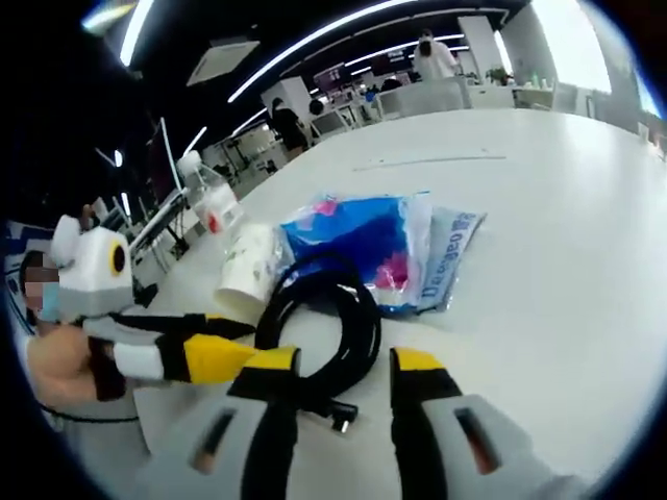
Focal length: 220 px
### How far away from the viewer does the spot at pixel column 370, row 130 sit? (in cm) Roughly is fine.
About 77 cm.

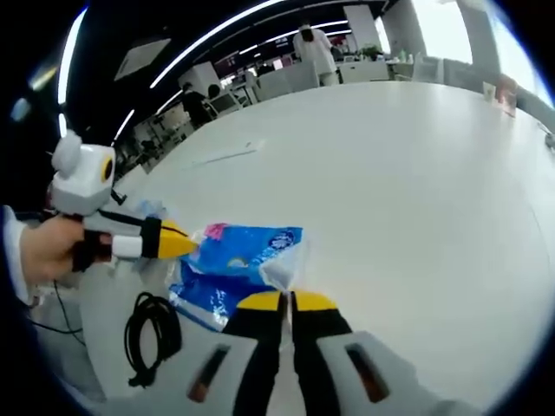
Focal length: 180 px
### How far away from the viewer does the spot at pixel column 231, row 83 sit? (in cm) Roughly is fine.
About 281 cm.

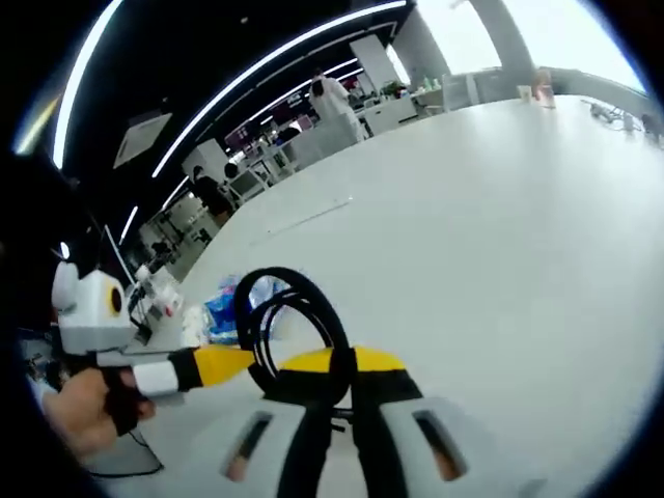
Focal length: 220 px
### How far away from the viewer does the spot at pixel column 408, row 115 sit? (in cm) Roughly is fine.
About 323 cm.

